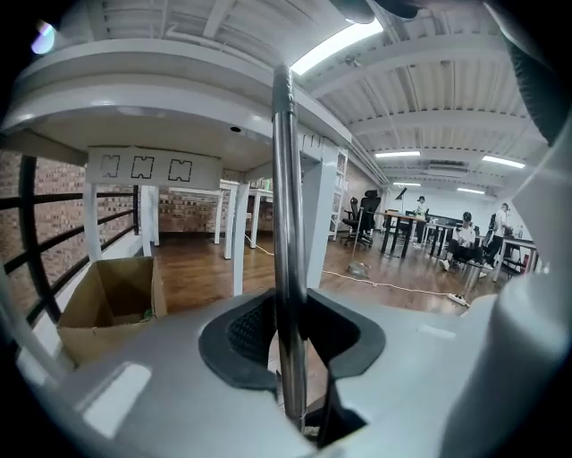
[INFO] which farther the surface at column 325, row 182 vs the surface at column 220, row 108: surface at column 325, row 182
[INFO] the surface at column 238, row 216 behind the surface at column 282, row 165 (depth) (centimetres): 56.8
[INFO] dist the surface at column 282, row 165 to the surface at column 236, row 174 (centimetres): 61.4
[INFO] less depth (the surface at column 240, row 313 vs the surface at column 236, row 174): surface at column 240, row 313
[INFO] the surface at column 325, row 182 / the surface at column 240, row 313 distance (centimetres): 24.6
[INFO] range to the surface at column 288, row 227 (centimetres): 8.6
